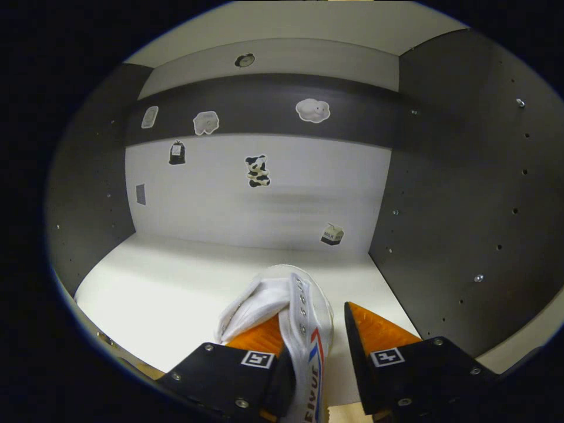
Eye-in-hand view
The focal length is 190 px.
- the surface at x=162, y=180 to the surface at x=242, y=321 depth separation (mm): 187
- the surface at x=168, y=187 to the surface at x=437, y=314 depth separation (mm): 185
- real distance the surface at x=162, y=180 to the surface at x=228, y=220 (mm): 156
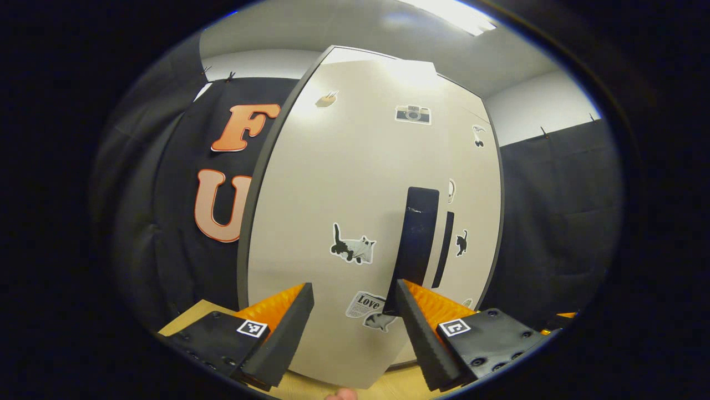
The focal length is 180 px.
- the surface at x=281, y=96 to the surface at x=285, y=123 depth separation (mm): 455
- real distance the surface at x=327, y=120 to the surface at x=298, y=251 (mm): 234
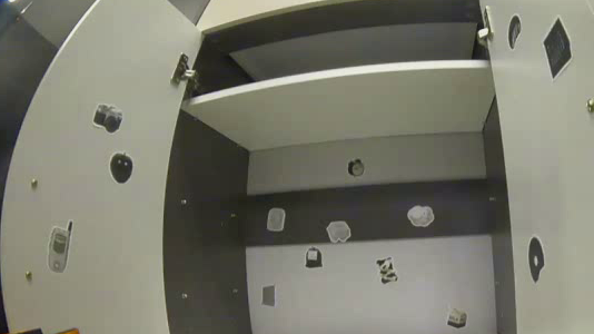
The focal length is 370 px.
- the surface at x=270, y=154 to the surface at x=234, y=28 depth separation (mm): 195
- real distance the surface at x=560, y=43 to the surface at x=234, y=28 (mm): 552
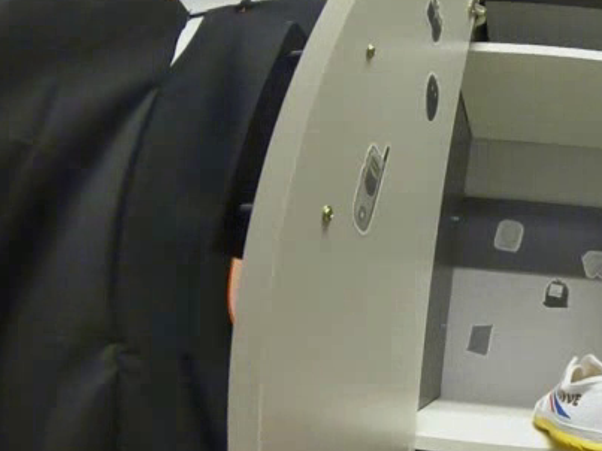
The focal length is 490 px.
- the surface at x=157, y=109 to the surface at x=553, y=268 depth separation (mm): 535
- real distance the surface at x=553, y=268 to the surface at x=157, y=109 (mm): 971
